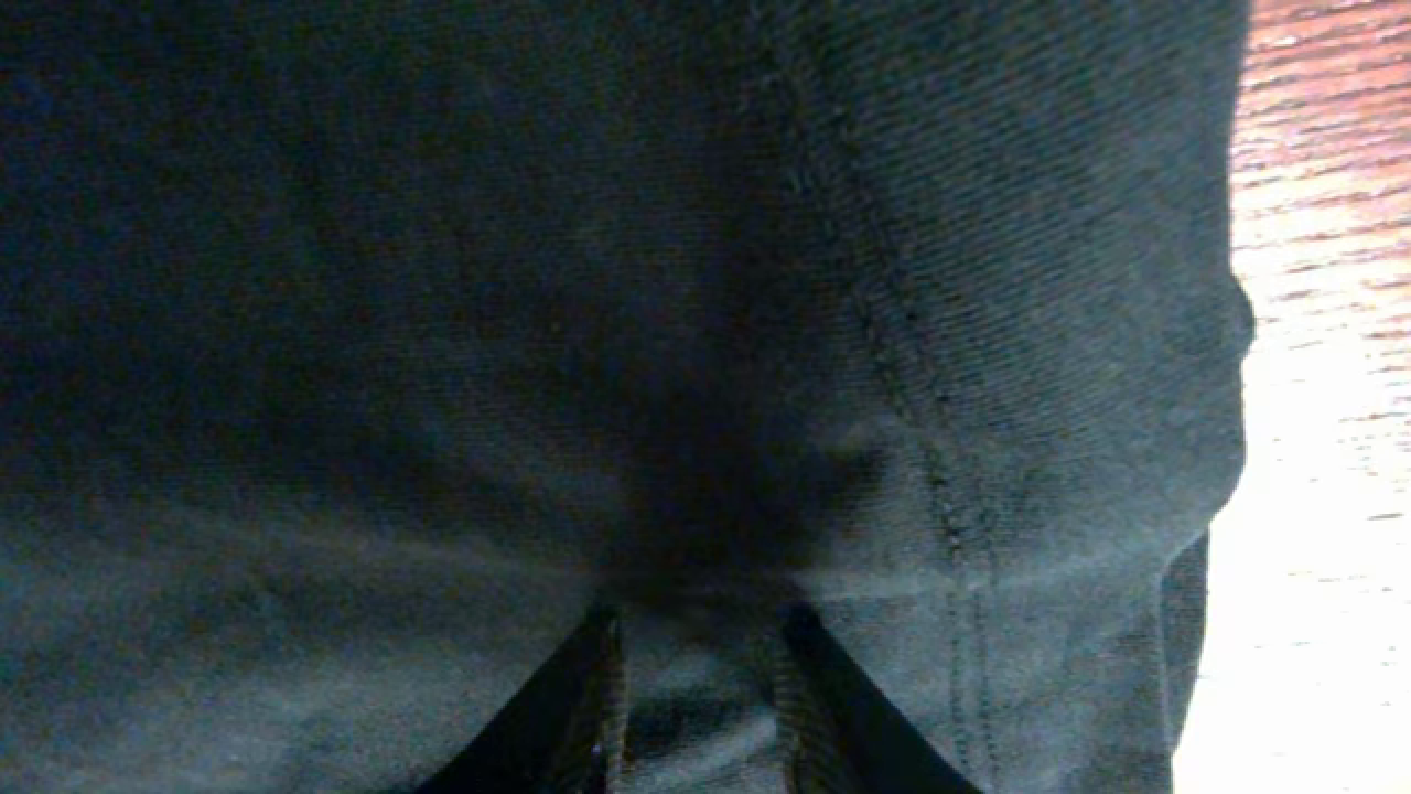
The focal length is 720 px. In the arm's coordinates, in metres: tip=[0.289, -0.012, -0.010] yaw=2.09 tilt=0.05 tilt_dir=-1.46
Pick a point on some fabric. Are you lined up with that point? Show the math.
Fabric: pixel (702, 309)
Spot straight below the gripper: (698, 640)
Gap right in the image ≈ 0.000 m
Gap up in the image ≈ 0.046 m
Image right, in the arm's axes = (cos(yaw), sin(yaw)) = (cos(2.09), sin(2.09)) = (-0.496, 0.868)
Image up, in the arm's axes = (-sin(yaw), cos(yaw)) = (-0.868, -0.496)
Move = gap right · image right + gap up · image up = 0.000 · (-0.496, 0.868) + 0.046 · (-0.868, -0.496) = (-0.040, -0.023) m
New position = tip + move = (0.289, -0.012) + (-0.040, -0.023) = (0.249, -0.035) m
Length of the move = √((-0.040)² + (-0.023)²) = 0.046 m
Lined up (within 0.02 m)? 0.046 ≥ 0.02, so no
